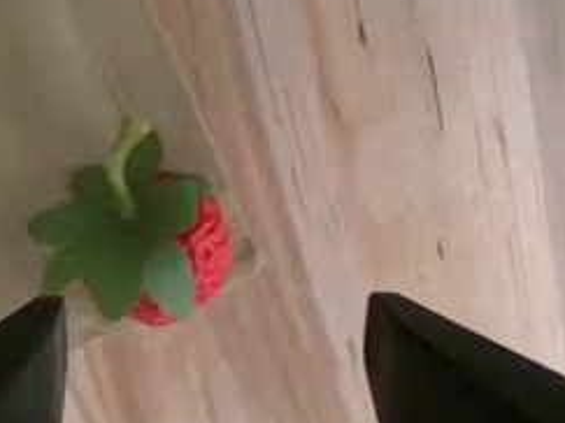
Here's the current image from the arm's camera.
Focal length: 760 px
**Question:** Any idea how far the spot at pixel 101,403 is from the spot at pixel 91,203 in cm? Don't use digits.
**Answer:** Six centimetres

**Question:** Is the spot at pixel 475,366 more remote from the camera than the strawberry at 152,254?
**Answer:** No

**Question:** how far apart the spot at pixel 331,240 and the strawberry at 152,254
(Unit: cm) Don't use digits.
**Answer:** Six centimetres

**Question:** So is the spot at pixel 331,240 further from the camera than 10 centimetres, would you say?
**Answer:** Yes

